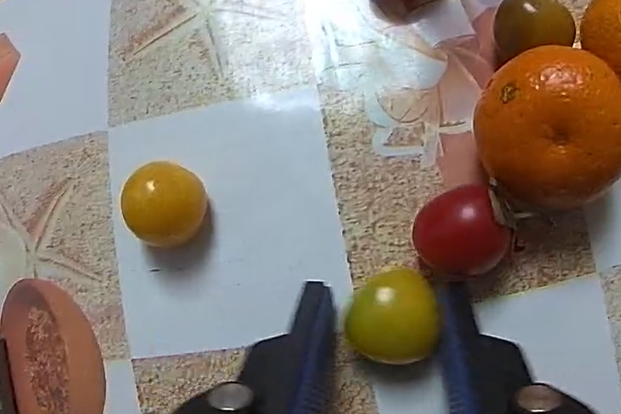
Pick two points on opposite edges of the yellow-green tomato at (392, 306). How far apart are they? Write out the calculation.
True span ≈ 2.2 cm
Opposite edges: (392, 267), (392, 365)
Span in pixels = 365 - 267 = 98 px
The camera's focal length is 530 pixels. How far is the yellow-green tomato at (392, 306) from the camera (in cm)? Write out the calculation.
Depth = focal length * true span / span in pixels = 530 * 2.2 / 98 = 11.9 cm
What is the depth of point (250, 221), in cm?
13.3
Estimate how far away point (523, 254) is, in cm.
13.1
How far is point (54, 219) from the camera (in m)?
0.13
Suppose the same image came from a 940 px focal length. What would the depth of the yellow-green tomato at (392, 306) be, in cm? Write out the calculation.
Depth = focal length * true span / span in pixels = 940 * 2.2 / 98 = 21.1 cm
